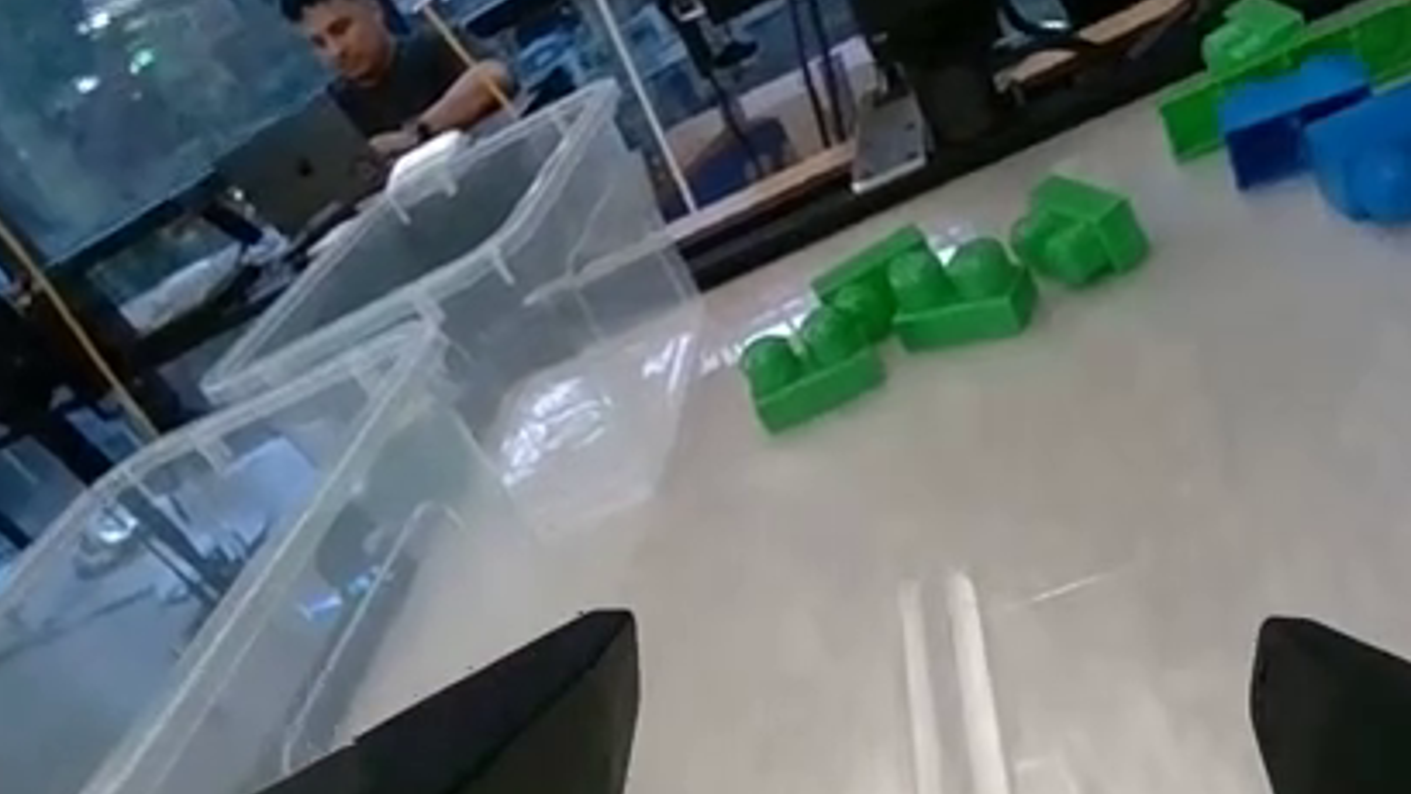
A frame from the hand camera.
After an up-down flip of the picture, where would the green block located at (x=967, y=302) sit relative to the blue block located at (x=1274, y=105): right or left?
Left
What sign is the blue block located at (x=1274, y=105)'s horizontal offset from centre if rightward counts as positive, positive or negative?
Positive
